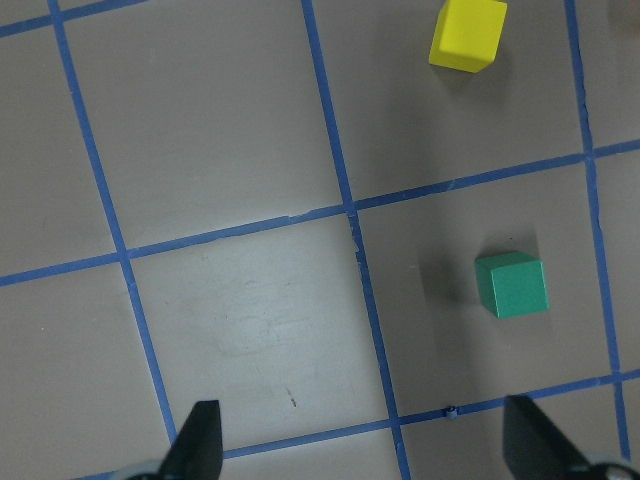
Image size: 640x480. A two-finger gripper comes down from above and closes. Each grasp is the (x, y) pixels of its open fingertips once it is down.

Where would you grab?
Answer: [[465, 292], [548, 272]]

